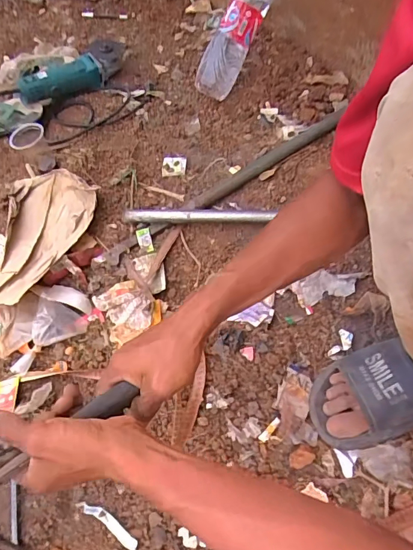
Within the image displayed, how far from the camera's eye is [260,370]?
0.622 m

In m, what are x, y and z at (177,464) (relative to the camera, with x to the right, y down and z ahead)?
(-0.022, 0.147, 0.327)

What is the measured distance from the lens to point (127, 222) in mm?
767

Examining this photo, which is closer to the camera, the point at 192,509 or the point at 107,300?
the point at 192,509

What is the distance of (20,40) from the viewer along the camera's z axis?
1.211 metres

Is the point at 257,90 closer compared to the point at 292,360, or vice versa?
the point at 292,360

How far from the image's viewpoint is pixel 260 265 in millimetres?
416

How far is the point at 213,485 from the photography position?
1.027ft

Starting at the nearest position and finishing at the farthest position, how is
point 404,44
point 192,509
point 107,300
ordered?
point 404,44 → point 192,509 → point 107,300

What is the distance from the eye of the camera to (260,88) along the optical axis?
992 mm

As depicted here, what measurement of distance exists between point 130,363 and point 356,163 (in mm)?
268

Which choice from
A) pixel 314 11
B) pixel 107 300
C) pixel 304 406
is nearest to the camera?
pixel 304 406

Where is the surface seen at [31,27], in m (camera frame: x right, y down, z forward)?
(-0.525, -0.740, 1.260)

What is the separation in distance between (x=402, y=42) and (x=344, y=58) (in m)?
0.770

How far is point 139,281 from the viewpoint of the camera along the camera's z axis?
0.727 meters

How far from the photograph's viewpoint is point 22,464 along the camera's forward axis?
35.2 cm

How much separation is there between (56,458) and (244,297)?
216 mm

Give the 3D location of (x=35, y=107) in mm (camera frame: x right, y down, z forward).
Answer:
(-397, -387, 974)

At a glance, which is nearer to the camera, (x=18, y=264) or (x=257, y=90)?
(x=18, y=264)

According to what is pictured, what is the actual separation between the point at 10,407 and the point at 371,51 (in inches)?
38.19

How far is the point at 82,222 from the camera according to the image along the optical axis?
2.535ft

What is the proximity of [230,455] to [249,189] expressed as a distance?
47.8 centimetres

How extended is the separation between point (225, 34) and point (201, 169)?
0.323 metres
